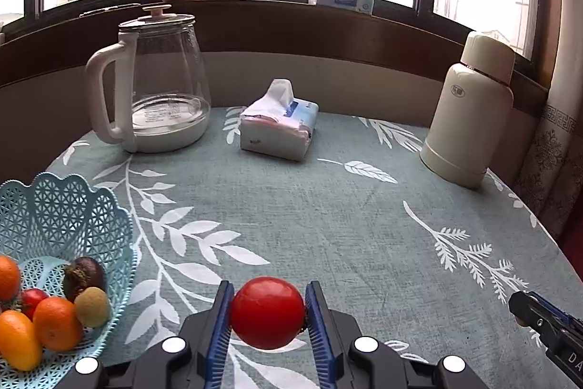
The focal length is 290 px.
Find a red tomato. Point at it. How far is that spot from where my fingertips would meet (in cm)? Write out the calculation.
Where the fingertips would meet: pixel (267, 293), depth ≈ 13.1 cm
Red tomato: pixel (269, 308), depth ≈ 10.3 cm
Ahead = object depth - fingertip depth = 10.3 - 13.1 = -2.8 cm
Right of the fingertips ≈ 0.1 cm
Down from the fingertips ≈ -0.2 cm
Straight-line distance = √(ahead² + right² + down²) = √((-2.8)² + 0.1² + (-0.2)²) = 2.8 cm
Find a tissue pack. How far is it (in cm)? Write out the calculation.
Location: (276, 125)
Opposite edges: (244, 110), (314, 125)
Size in pixels = √((314 - 244)² + (125 - 110)²) = 72 px
Physical size ≈ 10.1 cm
Depth = focal length × physical size / size in pixels = 290 × 10.1 / 72 = 40.7 cm
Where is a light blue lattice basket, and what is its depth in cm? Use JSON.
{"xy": [44, 224], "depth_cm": 22.4}
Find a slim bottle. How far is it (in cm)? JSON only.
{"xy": [475, 101], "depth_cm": 32.7}
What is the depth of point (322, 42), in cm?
53.0
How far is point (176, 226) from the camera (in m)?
0.277
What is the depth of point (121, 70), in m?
0.305
